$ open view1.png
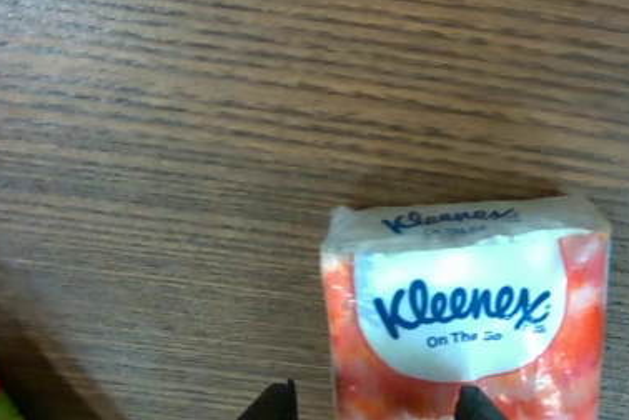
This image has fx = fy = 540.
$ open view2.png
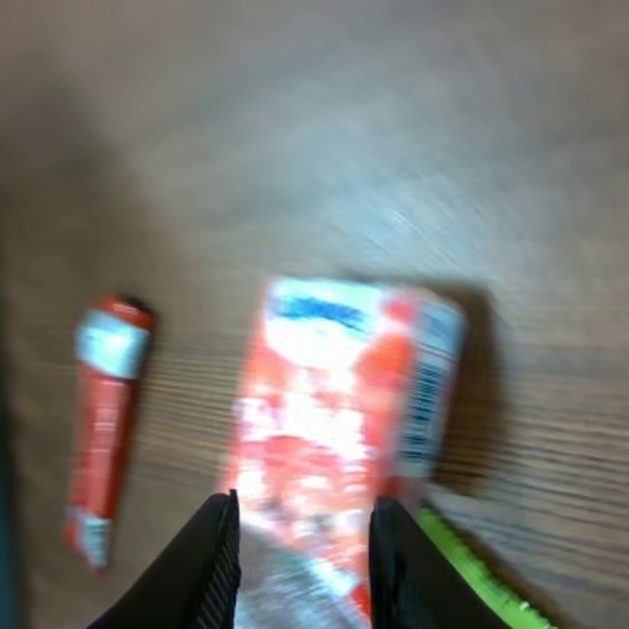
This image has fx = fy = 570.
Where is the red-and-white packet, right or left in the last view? Left
